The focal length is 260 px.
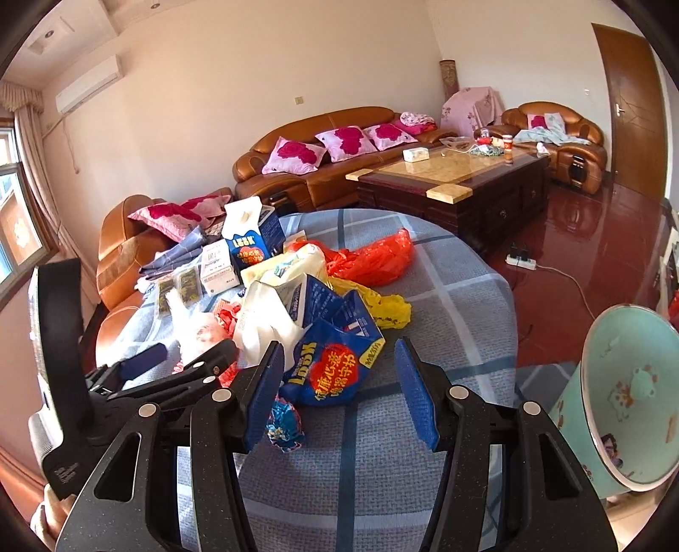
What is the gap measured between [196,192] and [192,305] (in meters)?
2.453

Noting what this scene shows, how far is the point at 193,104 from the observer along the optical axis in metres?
1.906

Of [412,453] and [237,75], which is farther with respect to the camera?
[237,75]

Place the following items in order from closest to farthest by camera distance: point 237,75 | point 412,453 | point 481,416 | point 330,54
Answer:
1. point 481,416
2. point 412,453
3. point 237,75
4. point 330,54

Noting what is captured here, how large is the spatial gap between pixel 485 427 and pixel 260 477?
0.525ft

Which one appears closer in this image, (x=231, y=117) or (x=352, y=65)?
(x=231, y=117)

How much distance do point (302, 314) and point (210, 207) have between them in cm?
192.5

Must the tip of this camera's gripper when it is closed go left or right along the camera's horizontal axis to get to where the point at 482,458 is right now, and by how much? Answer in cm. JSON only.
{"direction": "right", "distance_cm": 3.5}

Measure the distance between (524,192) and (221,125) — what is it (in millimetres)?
2670

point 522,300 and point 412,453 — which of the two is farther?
point 522,300

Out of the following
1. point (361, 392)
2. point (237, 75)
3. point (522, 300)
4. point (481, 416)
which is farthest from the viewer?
point (237, 75)

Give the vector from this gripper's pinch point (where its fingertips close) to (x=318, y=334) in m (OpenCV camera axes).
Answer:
(-0.013, 0.001, 0.046)

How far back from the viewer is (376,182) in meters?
1.261

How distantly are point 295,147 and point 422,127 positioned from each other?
137.2cm

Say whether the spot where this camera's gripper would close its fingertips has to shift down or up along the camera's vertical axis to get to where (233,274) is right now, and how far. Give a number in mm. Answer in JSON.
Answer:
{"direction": "up", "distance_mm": 43}

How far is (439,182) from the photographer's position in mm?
1027

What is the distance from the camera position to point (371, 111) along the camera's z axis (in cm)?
250.6

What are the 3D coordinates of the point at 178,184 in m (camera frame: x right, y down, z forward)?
(-1.597, -0.963, 2.186)

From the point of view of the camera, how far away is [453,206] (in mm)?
921

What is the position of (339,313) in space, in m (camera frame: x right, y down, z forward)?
(0.003, 0.025, 0.193)

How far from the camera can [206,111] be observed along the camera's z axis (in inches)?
78.86

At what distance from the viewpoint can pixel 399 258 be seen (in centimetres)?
29.4

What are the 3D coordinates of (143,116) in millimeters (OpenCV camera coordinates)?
(-1927, -1629, 1692)

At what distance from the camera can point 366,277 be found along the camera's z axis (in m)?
0.286

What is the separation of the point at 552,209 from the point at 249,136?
2.849 meters

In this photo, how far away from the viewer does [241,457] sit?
0.499 ft

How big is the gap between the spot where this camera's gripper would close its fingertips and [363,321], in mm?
61
